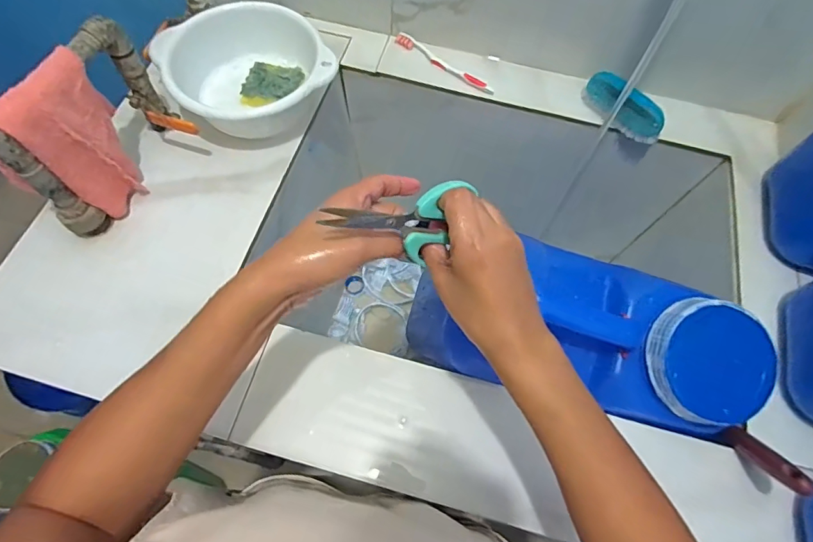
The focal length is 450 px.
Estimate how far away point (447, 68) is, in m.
0.686
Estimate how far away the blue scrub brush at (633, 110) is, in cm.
64.2
